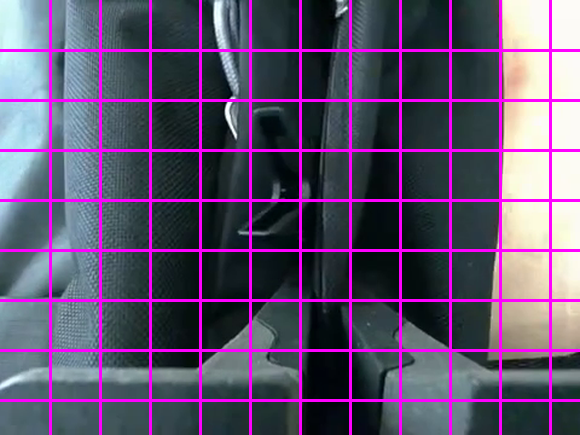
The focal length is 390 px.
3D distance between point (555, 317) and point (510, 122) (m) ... 0.061
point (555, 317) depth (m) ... 0.112
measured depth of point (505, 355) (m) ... 0.117
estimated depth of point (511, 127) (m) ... 0.126
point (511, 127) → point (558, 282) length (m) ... 0.050
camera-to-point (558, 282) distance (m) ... 0.113
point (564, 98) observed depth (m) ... 0.120
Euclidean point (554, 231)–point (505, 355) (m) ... 0.040
